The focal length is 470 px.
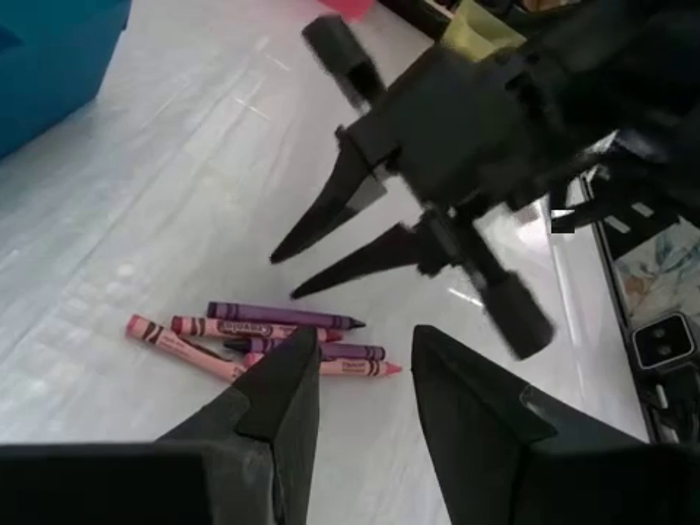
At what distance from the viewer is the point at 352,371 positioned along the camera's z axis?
0.831 feet

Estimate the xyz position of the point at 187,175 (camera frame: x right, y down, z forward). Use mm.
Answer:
(-99, -53, 282)

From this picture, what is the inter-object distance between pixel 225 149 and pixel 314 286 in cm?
13.1

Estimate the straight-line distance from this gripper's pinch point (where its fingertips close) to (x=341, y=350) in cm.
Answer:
14.6

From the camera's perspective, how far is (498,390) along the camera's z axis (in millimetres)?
74

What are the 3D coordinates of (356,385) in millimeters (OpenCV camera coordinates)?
(3, 67, 255)

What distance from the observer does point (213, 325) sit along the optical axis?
22.2cm

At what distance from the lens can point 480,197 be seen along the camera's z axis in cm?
21.1

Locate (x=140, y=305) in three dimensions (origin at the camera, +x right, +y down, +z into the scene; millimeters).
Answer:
(-99, 20, 216)

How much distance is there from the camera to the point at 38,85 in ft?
0.695

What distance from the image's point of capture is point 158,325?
0.685 feet

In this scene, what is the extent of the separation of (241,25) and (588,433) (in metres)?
0.460

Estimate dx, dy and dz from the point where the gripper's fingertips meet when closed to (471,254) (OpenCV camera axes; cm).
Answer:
(5.1, -2.4, 10.7)

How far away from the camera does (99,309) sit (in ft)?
0.670

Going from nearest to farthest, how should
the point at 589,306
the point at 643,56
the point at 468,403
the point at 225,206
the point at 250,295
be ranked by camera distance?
the point at 468,403 < the point at 643,56 < the point at 250,295 < the point at 225,206 < the point at 589,306

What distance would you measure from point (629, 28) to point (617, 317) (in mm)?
343

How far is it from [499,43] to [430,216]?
1.637 feet

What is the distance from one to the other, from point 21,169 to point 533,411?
254mm

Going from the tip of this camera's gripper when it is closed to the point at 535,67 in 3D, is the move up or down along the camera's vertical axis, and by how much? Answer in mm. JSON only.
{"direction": "up", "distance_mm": 95}

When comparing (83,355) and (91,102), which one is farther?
(91,102)

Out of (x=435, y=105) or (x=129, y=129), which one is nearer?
(x=435, y=105)

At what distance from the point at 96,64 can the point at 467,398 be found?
0.272m

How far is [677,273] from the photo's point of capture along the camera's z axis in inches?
94.09

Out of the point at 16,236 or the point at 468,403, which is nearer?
the point at 468,403

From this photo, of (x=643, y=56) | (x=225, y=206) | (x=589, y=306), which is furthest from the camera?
(x=589, y=306)

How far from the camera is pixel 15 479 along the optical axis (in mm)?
35

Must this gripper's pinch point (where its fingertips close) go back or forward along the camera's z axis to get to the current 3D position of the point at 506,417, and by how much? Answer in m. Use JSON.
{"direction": "back", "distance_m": 0.044}
